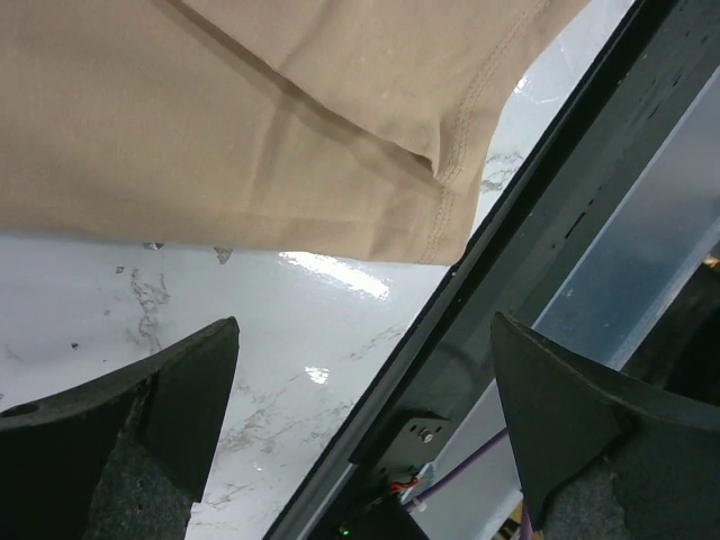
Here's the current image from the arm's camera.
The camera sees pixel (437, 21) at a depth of 15.9 centimetres.
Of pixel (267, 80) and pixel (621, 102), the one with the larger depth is pixel (621, 102).
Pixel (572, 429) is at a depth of 9.0 centimetres.
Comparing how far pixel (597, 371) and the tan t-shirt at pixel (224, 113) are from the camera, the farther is the tan t-shirt at pixel (224, 113).
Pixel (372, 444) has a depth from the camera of 31.6 centimetres.
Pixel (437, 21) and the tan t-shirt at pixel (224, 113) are 8.4 centimetres apart.
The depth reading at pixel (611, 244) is 40.4 centimetres.
